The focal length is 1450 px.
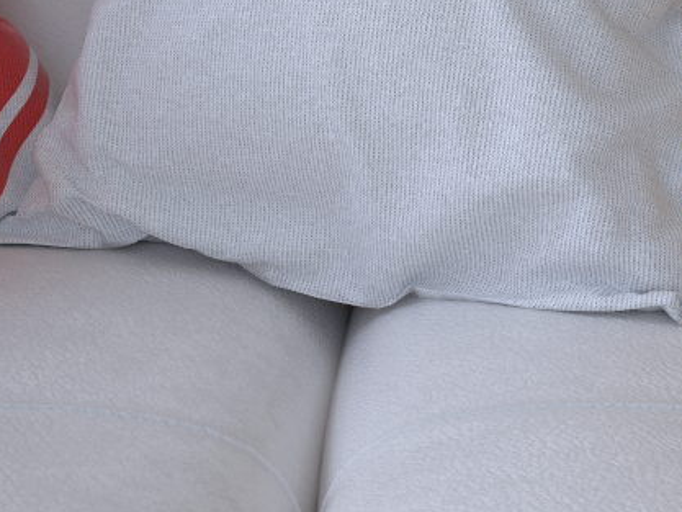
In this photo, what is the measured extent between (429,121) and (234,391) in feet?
0.71

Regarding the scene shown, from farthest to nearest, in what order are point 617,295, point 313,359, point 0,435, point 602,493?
point 313,359, point 617,295, point 0,435, point 602,493

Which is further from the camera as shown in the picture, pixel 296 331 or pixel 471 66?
pixel 296 331

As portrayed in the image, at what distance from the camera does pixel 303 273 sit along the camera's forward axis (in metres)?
1.02

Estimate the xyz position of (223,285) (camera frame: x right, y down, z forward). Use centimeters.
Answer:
(-8, 2, 101)

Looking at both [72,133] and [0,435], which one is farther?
[72,133]

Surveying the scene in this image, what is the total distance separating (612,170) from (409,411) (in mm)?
211

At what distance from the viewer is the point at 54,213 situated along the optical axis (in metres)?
1.06

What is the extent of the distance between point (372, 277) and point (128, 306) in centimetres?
16

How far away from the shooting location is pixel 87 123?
103 centimetres

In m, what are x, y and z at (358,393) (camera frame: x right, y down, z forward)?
(0.01, 0.08, 0.89)

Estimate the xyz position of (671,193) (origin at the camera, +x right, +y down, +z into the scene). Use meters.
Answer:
(0.21, -0.04, 0.93)

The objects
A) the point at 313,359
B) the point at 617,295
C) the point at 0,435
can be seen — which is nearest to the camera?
the point at 0,435

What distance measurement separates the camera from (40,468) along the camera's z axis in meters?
0.73

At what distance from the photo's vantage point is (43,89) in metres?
1.12

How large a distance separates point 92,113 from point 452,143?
0.26 metres

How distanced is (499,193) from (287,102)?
16 cm

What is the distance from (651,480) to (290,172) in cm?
40

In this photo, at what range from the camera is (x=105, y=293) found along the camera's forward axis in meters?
0.97

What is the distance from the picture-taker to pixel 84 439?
767 millimetres

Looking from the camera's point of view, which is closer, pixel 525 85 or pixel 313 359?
pixel 525 85

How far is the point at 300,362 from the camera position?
958 mm

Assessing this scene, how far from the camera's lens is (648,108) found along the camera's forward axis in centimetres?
92
